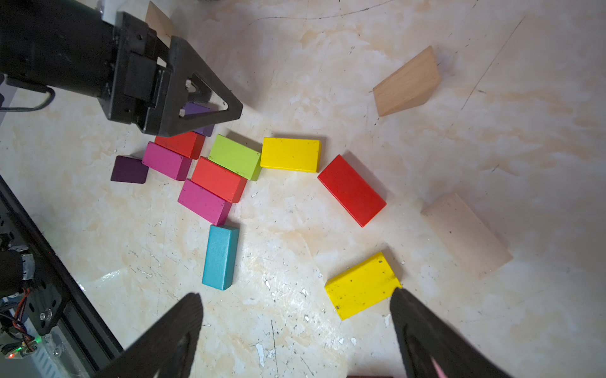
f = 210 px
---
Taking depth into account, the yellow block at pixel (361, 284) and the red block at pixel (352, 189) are 7.9 cm apart.
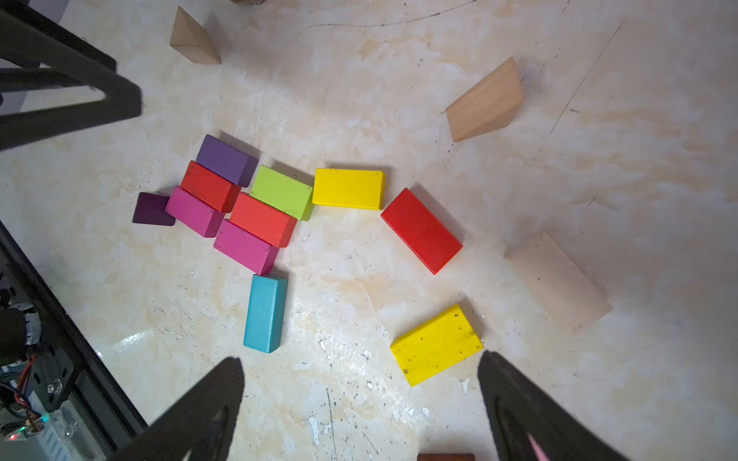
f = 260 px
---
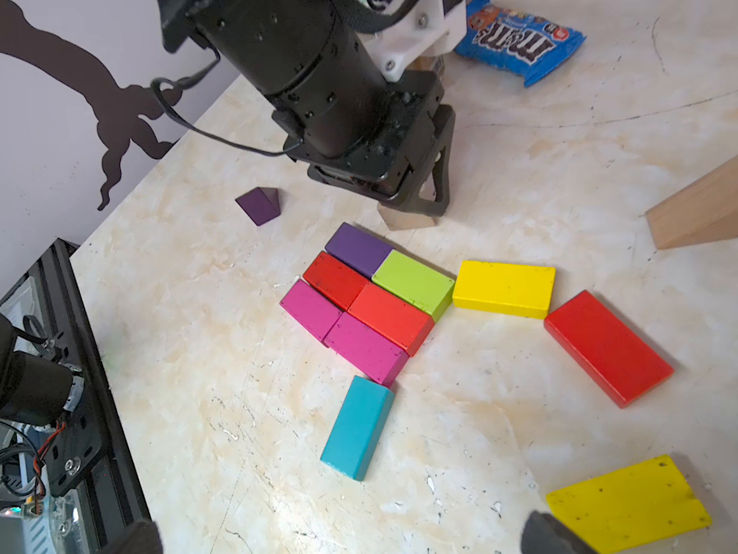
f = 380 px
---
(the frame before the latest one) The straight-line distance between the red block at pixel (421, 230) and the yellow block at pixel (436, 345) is 8.0 cm.
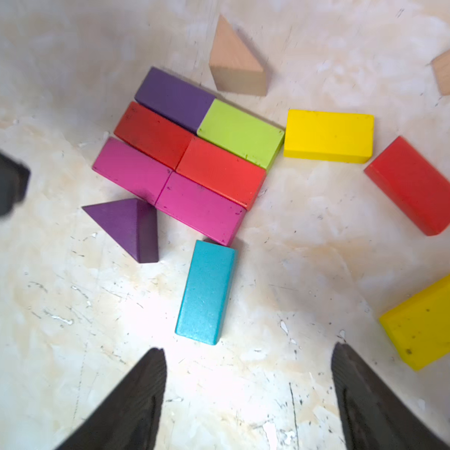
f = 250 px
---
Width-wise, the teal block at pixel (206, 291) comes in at 3.1 cm.
